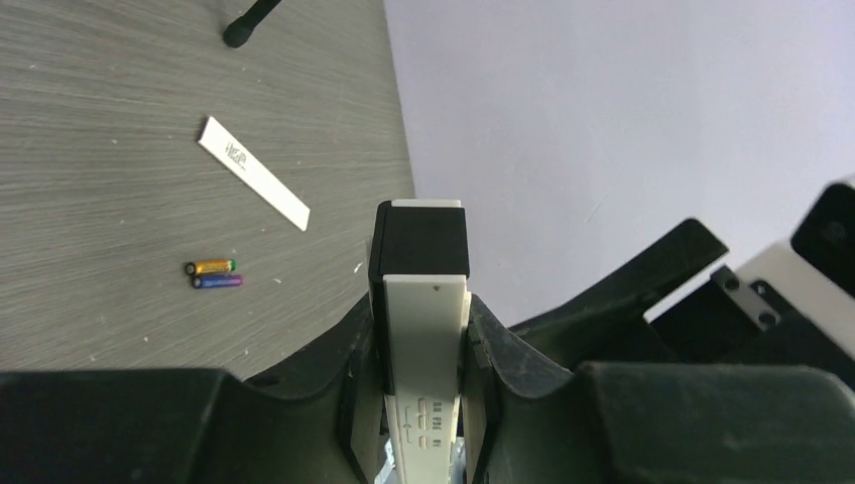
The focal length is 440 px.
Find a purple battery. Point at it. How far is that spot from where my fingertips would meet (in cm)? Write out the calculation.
Where the fingertips would meet: at (418, 297), depth ~ 14.9 cm
Purple battery: at (215, 281), depth ~ 33.6 cm
Ahead = object depth - fingertip depth = 33.6 - 14.9 = 18.7 cm
Right of the fingertips ~ -16.1 cm
Down from the fingertips ~ 1.2 cm
Total distance = sqrt(ahead**2 + right**2 + down**2) = sqrt(18.7**2 + (-16.1)**2 + 1.2**2) = 24.7 cm
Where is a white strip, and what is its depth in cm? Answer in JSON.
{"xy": [218, 141], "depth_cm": 36.5}
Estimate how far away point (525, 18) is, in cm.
75.9
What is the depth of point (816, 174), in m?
0.69
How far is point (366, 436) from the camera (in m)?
0.09
